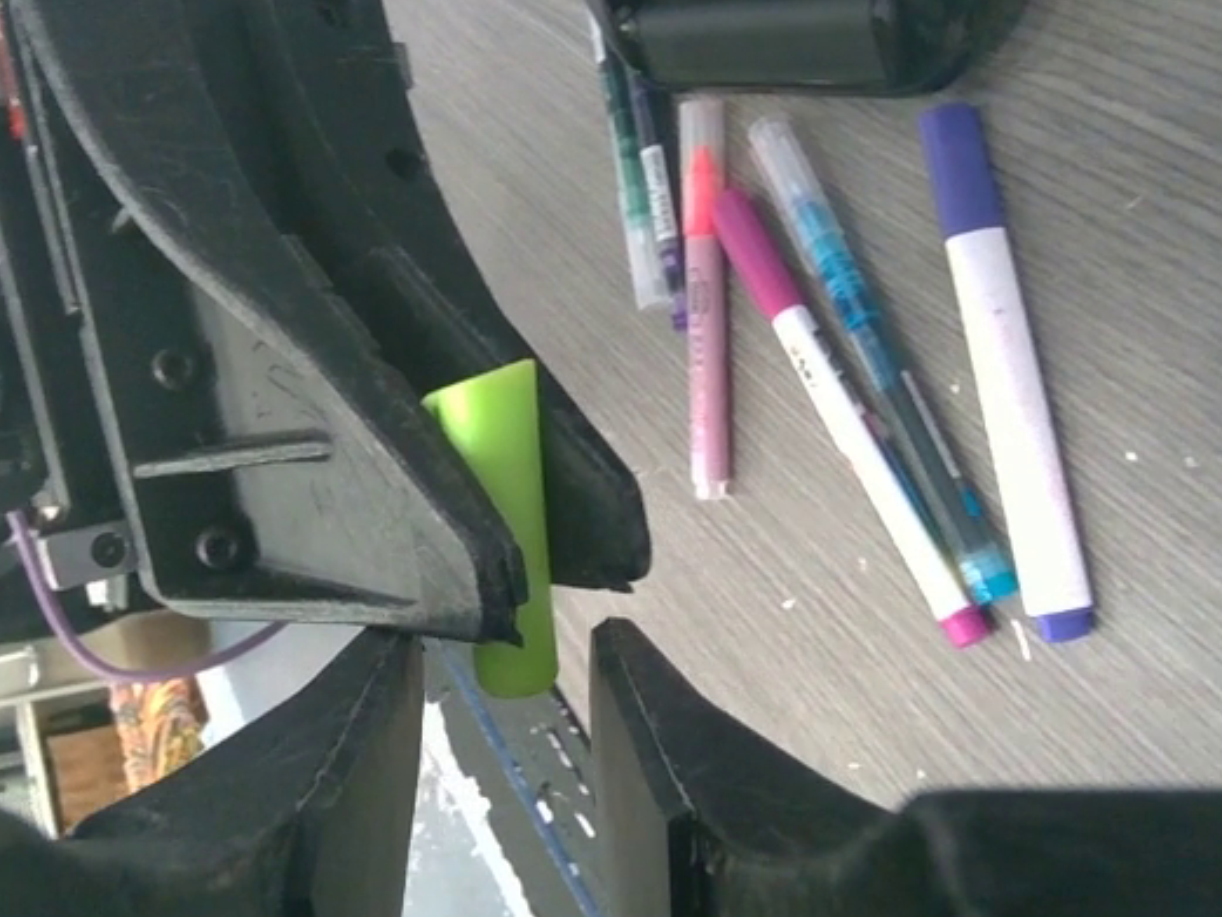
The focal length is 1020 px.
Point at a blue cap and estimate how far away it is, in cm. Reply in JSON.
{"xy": [953, 127], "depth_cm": 22.6}
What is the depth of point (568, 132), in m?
0.371
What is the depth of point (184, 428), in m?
0.161
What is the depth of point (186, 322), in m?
0.161
